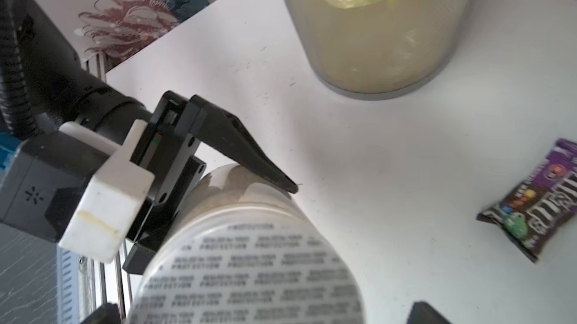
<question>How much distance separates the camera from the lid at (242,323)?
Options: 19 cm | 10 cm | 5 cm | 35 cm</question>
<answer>10 cm</answer>
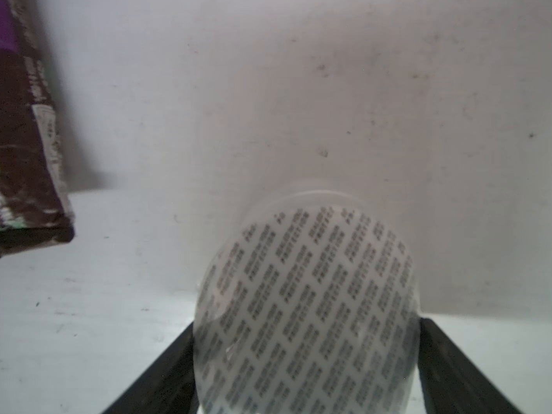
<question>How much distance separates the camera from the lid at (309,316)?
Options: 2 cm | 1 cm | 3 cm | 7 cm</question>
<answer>7 cm</answer>
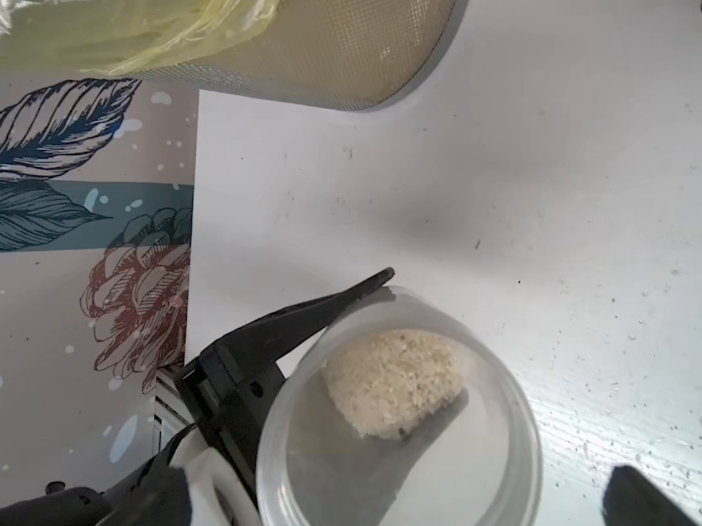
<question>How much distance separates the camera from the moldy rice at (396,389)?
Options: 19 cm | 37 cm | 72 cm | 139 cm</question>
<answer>19 cm</answer>
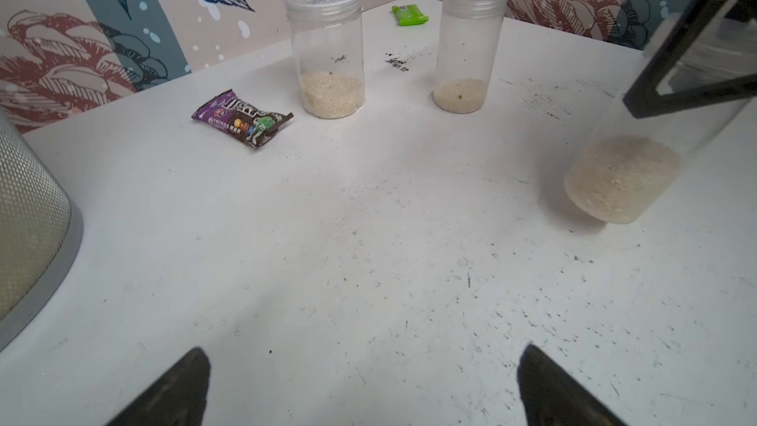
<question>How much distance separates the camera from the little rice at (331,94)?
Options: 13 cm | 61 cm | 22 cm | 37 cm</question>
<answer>37 cm</answer>
